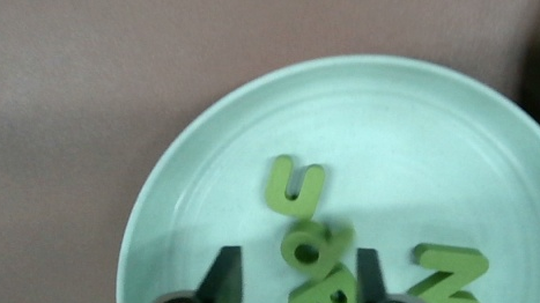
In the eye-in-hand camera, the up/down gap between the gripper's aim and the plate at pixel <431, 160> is 42 millimetres up.
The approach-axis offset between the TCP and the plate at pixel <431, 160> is 27 millimetres.
